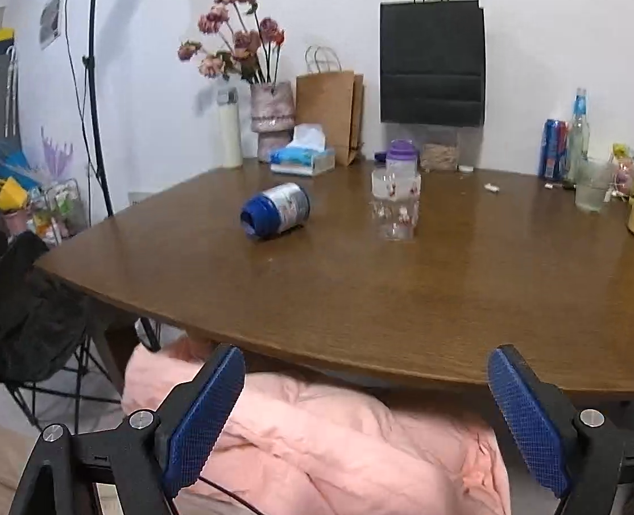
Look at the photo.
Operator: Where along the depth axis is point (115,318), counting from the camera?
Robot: About 575 millimetres.
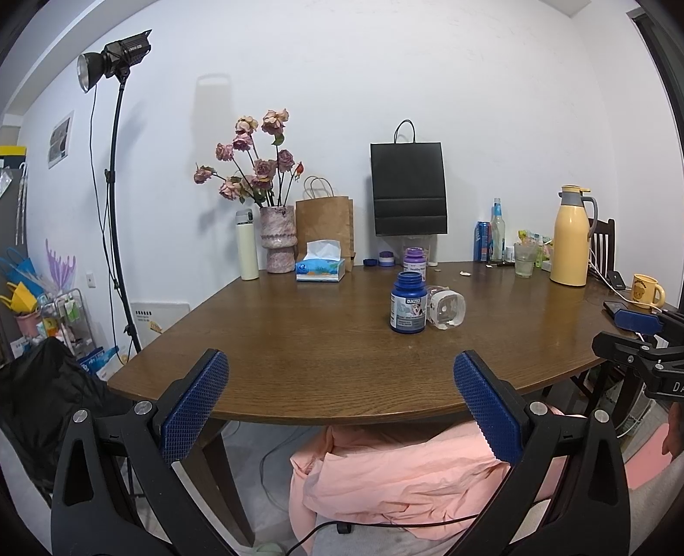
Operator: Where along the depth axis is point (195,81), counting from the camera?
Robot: About 836 millimetres.
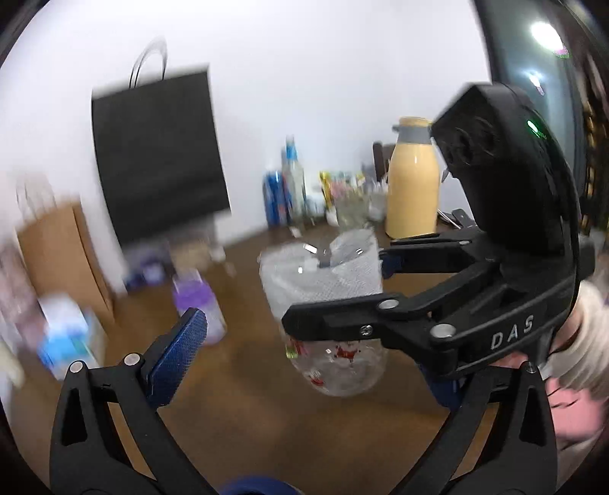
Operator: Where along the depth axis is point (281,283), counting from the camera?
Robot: About 103 millimetres.
